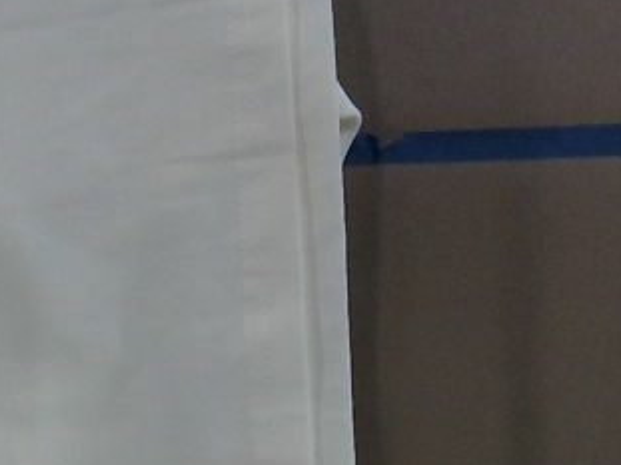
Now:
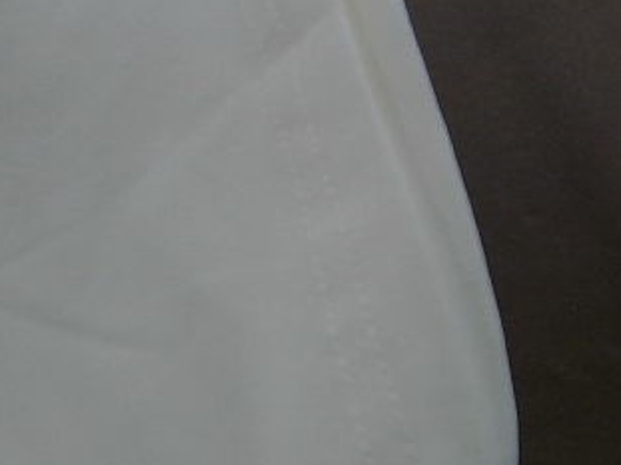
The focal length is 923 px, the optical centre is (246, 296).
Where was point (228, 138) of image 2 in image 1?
out of view
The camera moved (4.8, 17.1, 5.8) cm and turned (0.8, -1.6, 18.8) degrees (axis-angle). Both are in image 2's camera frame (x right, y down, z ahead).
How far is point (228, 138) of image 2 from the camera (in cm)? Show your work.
Match in image 1: out of view, so can't triangulate
Depth by eye ≈ 22.3 cm
